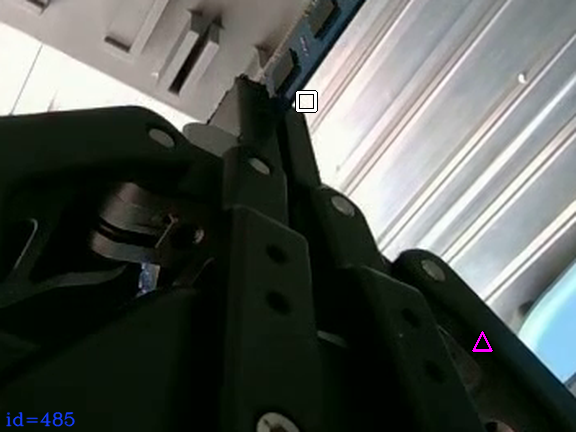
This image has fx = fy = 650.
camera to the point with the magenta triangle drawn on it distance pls 11.6 cm.
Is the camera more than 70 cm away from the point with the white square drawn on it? No.
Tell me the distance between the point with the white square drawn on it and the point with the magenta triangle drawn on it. 23.0 cm.
